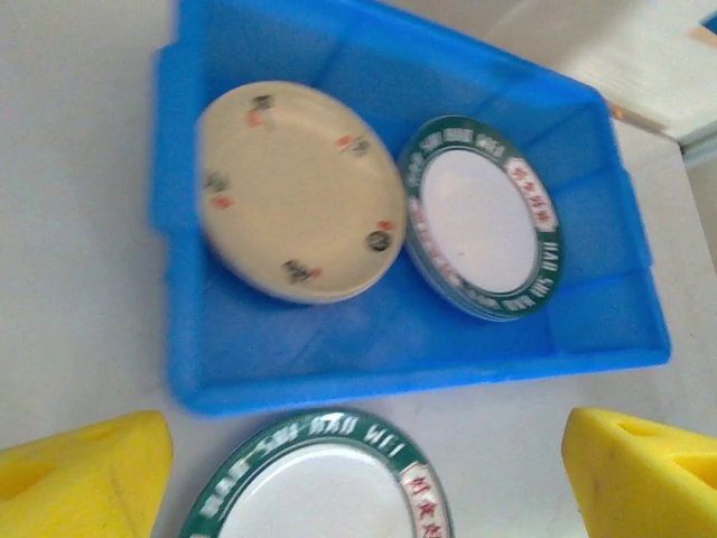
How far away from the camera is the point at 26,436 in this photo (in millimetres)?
212

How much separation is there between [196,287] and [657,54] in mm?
620

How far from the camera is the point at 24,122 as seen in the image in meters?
0.249

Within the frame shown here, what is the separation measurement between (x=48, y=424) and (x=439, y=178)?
310 millimetres

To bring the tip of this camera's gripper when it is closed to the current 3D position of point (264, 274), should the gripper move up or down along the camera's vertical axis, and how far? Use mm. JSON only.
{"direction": "up", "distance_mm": 31}

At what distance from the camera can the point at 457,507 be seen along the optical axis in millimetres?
319

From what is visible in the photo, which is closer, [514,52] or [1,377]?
[1,377]

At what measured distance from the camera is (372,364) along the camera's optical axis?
0.313 m

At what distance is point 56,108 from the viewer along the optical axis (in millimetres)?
259

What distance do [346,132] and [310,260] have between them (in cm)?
10.5

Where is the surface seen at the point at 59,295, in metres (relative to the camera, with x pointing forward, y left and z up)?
(0.235, 0.161, -0.015)

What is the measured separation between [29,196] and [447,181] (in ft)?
0.957

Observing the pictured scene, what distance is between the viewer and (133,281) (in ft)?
0.834

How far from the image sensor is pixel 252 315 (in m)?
0.280

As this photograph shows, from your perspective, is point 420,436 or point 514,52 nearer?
point 420,436

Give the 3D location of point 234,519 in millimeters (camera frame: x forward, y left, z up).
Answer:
(240, 68, -138)

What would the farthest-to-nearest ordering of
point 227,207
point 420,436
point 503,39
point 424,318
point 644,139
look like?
point 644,139 → point 503,39 → point 424,318 → point 420,436 → point 227,207

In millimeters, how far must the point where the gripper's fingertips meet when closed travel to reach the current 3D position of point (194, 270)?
116

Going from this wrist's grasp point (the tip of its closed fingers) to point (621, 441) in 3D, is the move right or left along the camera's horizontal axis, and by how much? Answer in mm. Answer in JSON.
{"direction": "right", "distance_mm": 43}

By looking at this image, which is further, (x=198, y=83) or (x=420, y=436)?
(x=420, y=436)

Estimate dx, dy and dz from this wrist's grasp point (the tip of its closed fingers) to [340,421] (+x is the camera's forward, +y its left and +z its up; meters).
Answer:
(0.184, 0.014, -0.062)

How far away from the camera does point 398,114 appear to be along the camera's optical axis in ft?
1.237

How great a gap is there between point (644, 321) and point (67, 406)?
0.397m

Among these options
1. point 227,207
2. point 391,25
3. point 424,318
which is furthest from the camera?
point 424,318

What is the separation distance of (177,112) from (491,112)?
0.941 ft

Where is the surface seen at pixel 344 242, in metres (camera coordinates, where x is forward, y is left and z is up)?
(0.304, 0.010, 0.018)

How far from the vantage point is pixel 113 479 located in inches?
2.97
